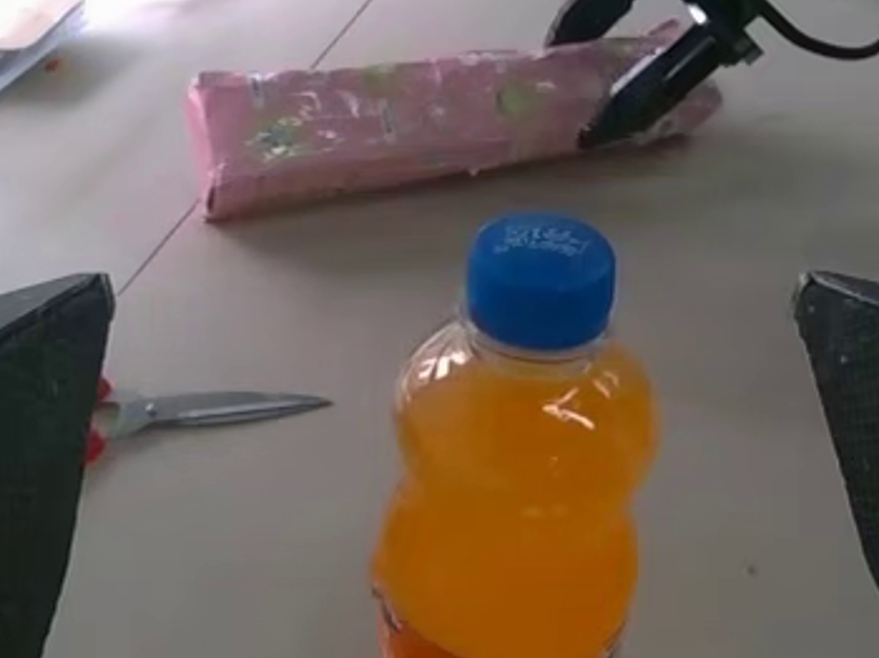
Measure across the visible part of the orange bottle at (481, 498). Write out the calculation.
Physical size ≈ 5.0 cm
Opposite edges: (396, 486), (635, 521)
Size in the image = √((635 − 396)² + (521 − 486)²) = 242 px
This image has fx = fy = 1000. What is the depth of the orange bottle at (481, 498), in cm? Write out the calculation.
Distance = focal length × physical size ÷ size in the image = 1000 × 5.0 ÷ 242 = 20.7 cm
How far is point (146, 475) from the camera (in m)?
0.342
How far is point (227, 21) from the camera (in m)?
0.684
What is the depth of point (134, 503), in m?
0.333
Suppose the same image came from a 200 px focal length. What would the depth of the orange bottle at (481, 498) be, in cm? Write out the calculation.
Distance = focal length × physical size ÷ size in the image = 200 × 5.0 ÷ 242 = 4.1 cm
